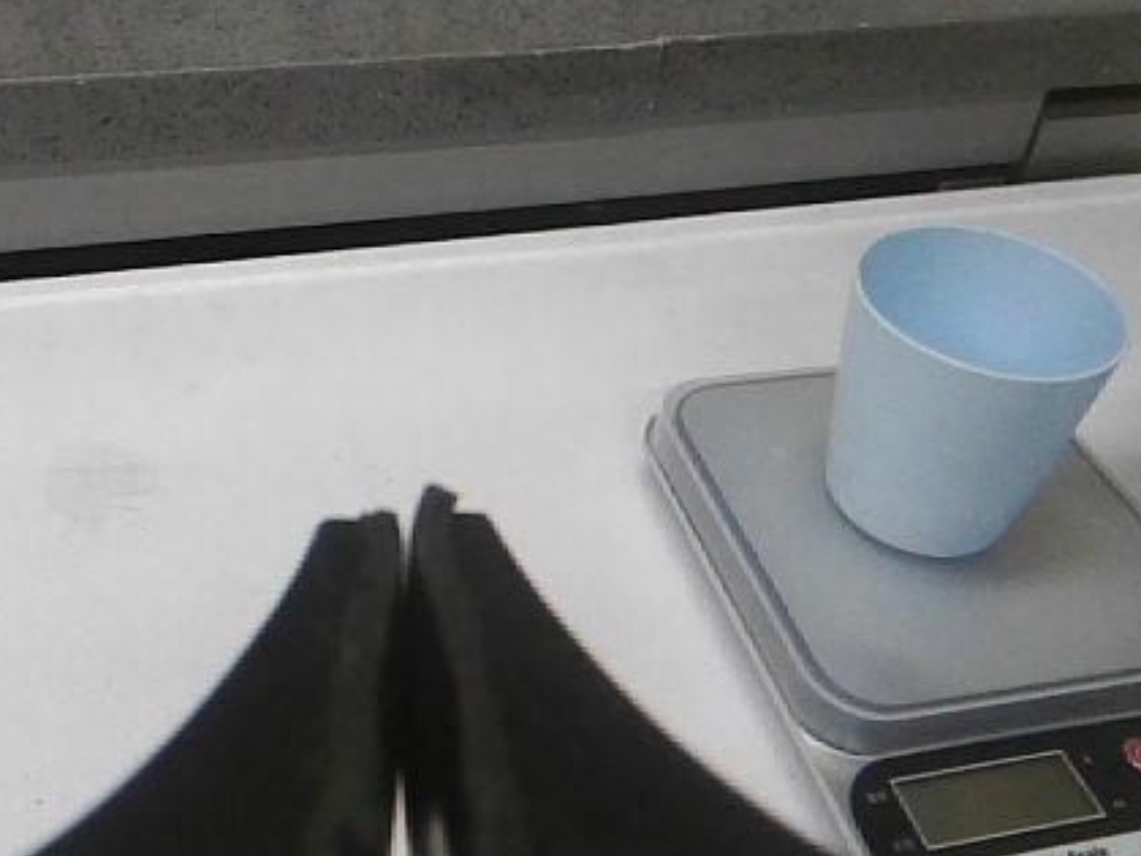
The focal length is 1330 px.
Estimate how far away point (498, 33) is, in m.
0.57
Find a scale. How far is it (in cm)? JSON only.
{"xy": [1030, 729], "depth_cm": 38.7}
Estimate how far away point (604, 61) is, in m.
0.57
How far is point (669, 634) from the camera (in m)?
0.44
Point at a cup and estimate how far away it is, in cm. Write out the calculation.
Pixel: (927, 476)
Opposite edges: (928, 556), (1009, 235)
Apparent size = √((1009 − 928)² + (556 − 235)²) = 331 px
True size ≈ 10.1 cm
Depth = focal length × true size ÷ apparent size = 1330 × 10.1 ÷ 331 = 40.6 cm
